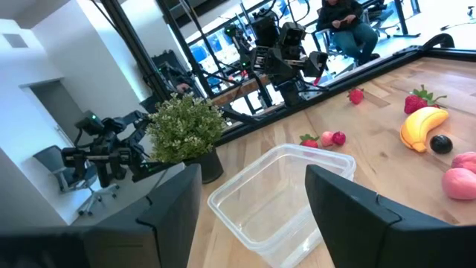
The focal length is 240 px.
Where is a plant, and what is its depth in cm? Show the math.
Position in the image: (186, 126)
Opposite edges: (147, 133), (223, 120)
Size in the image = √((223 - 147)² + (133 - 120)²) = 77 px
Real size ≈ 16.6 cm
Distance from the camera = focal length × real size / size in the image = 240 × 16.6 / 77 = 51.7 cm
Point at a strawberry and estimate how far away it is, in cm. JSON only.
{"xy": [355, 93], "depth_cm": 60.0}
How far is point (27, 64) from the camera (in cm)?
345.6
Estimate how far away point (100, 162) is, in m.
0.760
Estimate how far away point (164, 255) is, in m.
0.063
